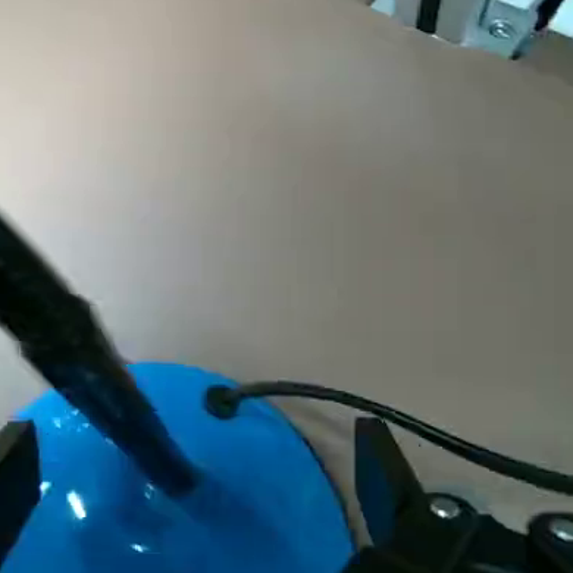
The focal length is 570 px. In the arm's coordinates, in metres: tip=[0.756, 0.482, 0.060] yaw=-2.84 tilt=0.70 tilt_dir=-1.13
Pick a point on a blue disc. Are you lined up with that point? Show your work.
Blue disc: at (260, 503)
Going straight down, the gripper lands at: (213, 442)
Error right in the image ≈ 0.014 m
Error up in the image ≈ -0.017 m
Image right, in the arm's axes = (cos(yaw), sin(yaw)) = (cos(-2.84), sin(-2.84)) = (-0.955, -0.297)
Image up, in the arm's axes = (-sin(yaw), cos(yaw)) = (0.297, -0.955)
Move = error right × image right + error up × image up = 0.014 × (-0.955, -0.297) + (-0.017) × (0.297, -0.955) = (-0.018, 0.012) m
New position = tip + move = (0.756, 0.482) + (-0.018, 0.012) = (0.738, 0.494) m
Length of the move = √((-0.018)² + 0.012²) = 0.022 m
Lined up (within 0.02 m)? 0.022 ≥ 0.02, so no
